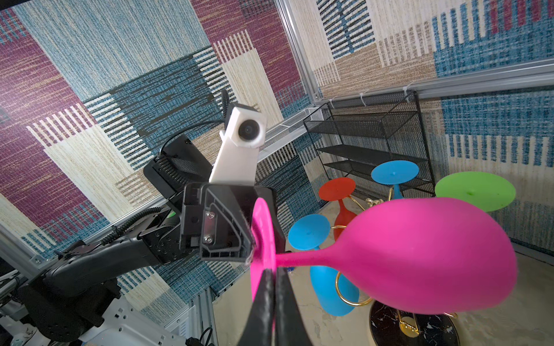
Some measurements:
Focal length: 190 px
the surface at (x=136, y=151) vs the surface at (x=311, y=203), which is further away
Answer in a sentence.
Measured from the camera, the farther of the surface at (x=136, y=151) and the surface at (x=311, y=203) is the surface at (x=311, y=203).
what is distance between the surface at (x=404, y=78) and the surface at (x=412, y=202)
Answer in a sentence.
The straight-line distance between the surface at (x=404, y=78) and the surface at (x=412, y=202) is 47.9 cm.
Looking at this photo, what's the depth of the surface at (x=227, y=306)? Answer in a sentence.
From the lens, the surface at (x=227, y=306) is about 67.0 cm away.
What's farther from the viewpoint: the surface at (x=404, y=78) or the surface at (x=412, y=202)? Answer in a sentence.
Comparing the surface at (x=404, y=78) with the surface at (x=412, y=202), the object at greater depth is the surface at (x=404, y=78).
Is the surface at (x=138, y=175) at less than 150 cm from the camera? True or false?
true
i need the depth for the surface at (x=243, y=222)
Answer in a sentence.
From the lens, the surface at (x=243, y=222) is about 14.5 cm away.
what is distance between the surface at (x=138, y=175) and the surface at (x=227, y=306)
Answer in a sentence.
The Euclidean distance from the surface at (x=138, y=175) to the surface at (x=227, y=306) measures 50.5 cm.
